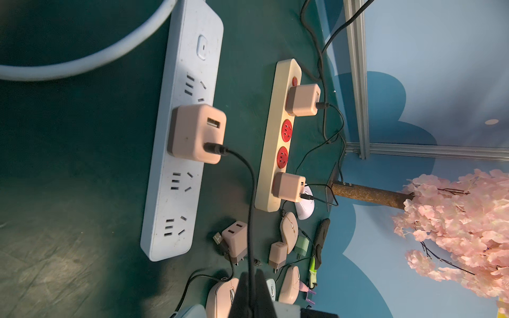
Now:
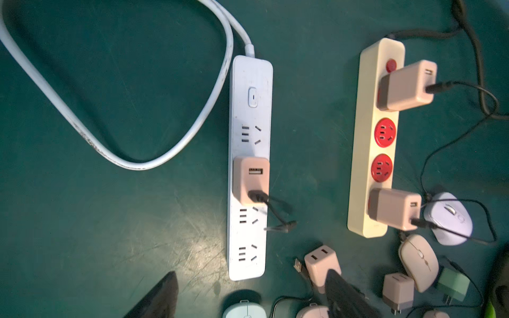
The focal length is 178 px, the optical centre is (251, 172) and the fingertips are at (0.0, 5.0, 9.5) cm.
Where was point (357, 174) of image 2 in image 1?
[267, 160]
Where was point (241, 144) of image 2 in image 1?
[183, 95]
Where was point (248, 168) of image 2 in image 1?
[206, 117]
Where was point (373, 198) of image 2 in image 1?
[277, 179]
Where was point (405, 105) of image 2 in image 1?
[303, 112]
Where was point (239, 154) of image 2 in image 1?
[182, 104]
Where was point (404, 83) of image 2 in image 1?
[304, 96]
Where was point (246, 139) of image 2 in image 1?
[189, 91]
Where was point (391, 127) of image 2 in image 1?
[290, 127]
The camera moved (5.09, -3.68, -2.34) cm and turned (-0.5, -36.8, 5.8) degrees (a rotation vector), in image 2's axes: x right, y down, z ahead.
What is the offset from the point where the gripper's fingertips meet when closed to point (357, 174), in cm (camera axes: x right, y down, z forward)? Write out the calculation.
Same point in image 1: (267, 160)
Lens distortion: small
Corrected for the turn = (267, 160) rotated by (0.5, 36.8, -5.8) degrees = (409, 145)
Parallax in x = 409 − 357 = 52 px
Pixels from centre = 409 − 251 = 158 px
Depth = (focal length × move right − pixels from centre × move ahead) ÷ parallax = (178 × 5.09 − 158 × (-2.34)) ÷ 52 = (906.02 − (-369.72)) ÷ 52 = 1275.74 ÷ 52 = 24.5 cm
Right of the camera = (x − centre x) × depth ÷ focal length = (357 − 251) × 24.5 ÷ 178 = 14.6 cm
Down from the camera = (y − centre y) × depth ÷ focal length = (174 − 172) × 24.5 ÷ 178 = 0.3 cm
From the fingertips = (right, down, depth) − fingertips = (14.6, 0.3, 24.5) − (0.0, 5.0, 9.5) = (14.6, -4.7, 15.0) cm
Between the fingers? no
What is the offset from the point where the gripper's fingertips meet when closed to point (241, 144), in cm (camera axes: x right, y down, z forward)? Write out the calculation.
Same point in image 1: (183, 95)
Lens distortion: small
Corrected for the turn = (183, 95) rotated by (0.5, 36.8, -5.8) degrees = (294, 98)
Parallax in x = 294 − 241 = 53 px
Pixels from centre = 294 − 251 = 43 px
Depth = (focal length × move right − pixels from centre × move ahead) ÷ parallax = (178 × 5.09 − 43 × (-2.34)) ÷ 53 = (906.02 − (-100.62)) ÷ 53 = 1006.64 ÷ 53 = 19.0 cm
Right of the camera ≈ -1.1 cm
Down from the camera ≈ -2.8 cm
From the fingertips = (right, down, depth) − fingertips = (-1.1, -2.8, 19.0) − (0.0, 5.0, 9.5) = (-1.1, -7.8, 9.5) cm
Between the fingers? no
